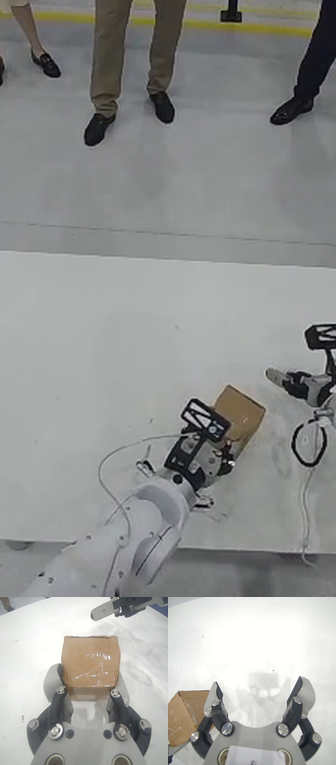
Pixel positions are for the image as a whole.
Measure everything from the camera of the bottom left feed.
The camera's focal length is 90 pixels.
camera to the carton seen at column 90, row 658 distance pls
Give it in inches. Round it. 4 inches.
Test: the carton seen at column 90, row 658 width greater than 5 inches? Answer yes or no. No.
